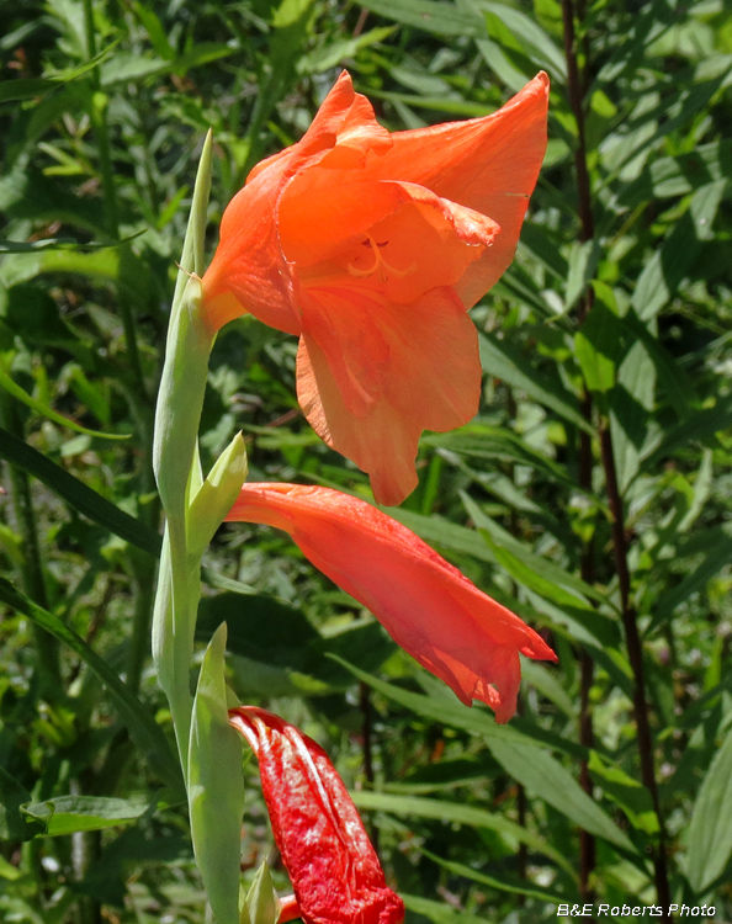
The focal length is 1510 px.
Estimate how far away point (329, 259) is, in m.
0.309
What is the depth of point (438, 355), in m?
0.312
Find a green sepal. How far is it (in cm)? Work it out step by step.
Location: (186, 357)
Edge pixels: (168, 513), (208, 132)
Size in pixels = √((208 - 168)² + (513 - 132)²) = 383 px
True size ≈ 8.0 cm
Depth = focal length · true size / size in pixels = 1510 · 8.0 / 383 = 31.5 cm
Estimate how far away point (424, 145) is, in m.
0.304
